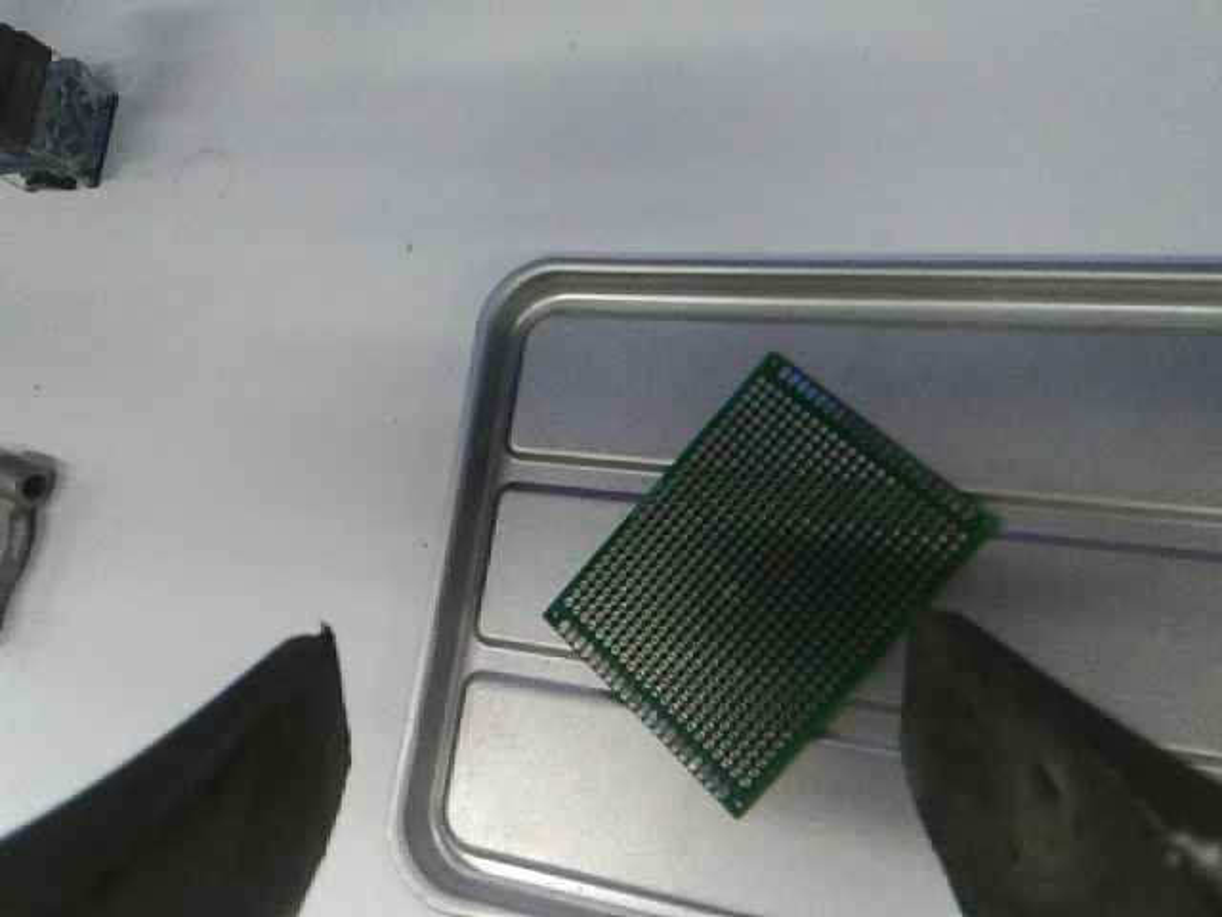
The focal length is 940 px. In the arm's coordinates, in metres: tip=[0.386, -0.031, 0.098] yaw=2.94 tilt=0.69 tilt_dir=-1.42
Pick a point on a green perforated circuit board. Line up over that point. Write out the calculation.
Green perforated circuit board: pixel (774, 574)
Going straight down, the gripper lands at: (746, 699)
Gap right in the image ≈ 0.008 m
Gap up in the image ≈ 0.026 m
Image right, in the arm's axes = (cos(yaw), sin(yaw)) = (cos(2.94), sin(2.94)) = (-0.980, 0.200)
Image up, in the arm's axes = (-sin(yaw), cos(yaw)) = (-0.200, -0.980)
Move = gap right × image right + gap up × image up = 0.008 × (-0.980, 0.200) + 0.026 × (-0.200, -0.980) = (-0.013, -0.024) m
New position = tip + move = (0.386, -0.031) + (-0.013, -0.024) = (0.373, -0.055) m
Distance to move = √((-0.013)² + (-0.024)²) = 0.027 m
Lined up already (within 0.02 m)? 0.027 ≥ 0.02, so no
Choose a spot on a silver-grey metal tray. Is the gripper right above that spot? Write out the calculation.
Silver-grey metal tray: pixel (461, 633)
Going straight down, the gripper lands at: (746, 699)
Gap right in the image ≈ -0.067 m
Gap up in the image ≈ 0.017 m
Image right, in the arm's axes = (cos(yaw), sin(yaw)) = (cos(2.94), sin(2.94)) = (-0.980, 0.200)
Image up, in the arm's axes = (-sin(yaw), cos(yaw)) = (-0.200, -0.980)
Move = gap right × image right + gap up × image up = -0.067 × (-0.980, 0.200) + 0.017 × (-0.200, -0.980) = (0.062, -0.030) m
New position = tip + move = (0.386, -0.031) + (0.062, -0.030) = (0.448, -0.061) m
Distance to move = √(0.062² + (-0.030)²) = 0.069 m
Lined up (within 0.02 m)? 0.069 ≥ 0.02, so no
